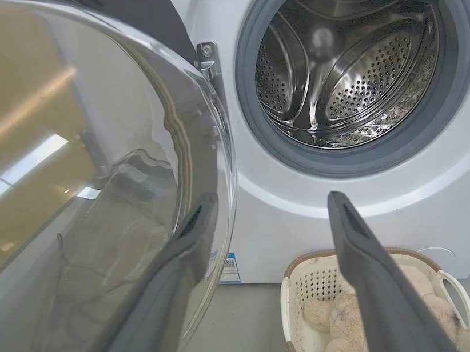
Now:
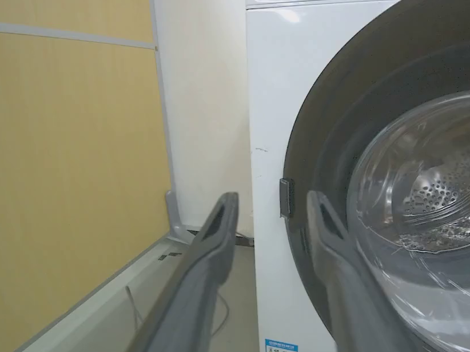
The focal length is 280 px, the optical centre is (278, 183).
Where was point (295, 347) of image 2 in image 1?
[232, 254]
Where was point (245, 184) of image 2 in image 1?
hidden
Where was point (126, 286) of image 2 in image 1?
[58, 233]
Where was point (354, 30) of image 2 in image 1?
out of view
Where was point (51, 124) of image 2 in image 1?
out of view
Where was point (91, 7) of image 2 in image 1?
out of view
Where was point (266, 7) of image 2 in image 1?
out of view
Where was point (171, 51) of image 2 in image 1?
out of view
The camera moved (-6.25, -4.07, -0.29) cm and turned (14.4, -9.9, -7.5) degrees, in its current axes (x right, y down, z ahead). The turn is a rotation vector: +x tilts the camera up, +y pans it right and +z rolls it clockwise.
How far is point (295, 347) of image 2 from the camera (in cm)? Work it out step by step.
Same point in image 1: (232, 254)
Lens distortion: small
Corrected for the turn = (232, 254) rotated by (-14.4, 9.9, 7.5) degrees = (264, 330)
Disparity in x = 264 - 295 = -31 px
Pixels from centre = 264 - 278 = -14 px
Depth = (focal length * move right - pixels from centre * move ahead) / disparity = (280 * (-6.25) - (-14) * (-0.29)) / (-31) = (-1750 - 4.06) / (-31) = -1754.06 / (-31) = 56.6 cm
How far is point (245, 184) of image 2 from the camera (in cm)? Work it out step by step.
Same point in image 1: hidden, so can't triangulate
Estimated depth ~ 108.6 cm
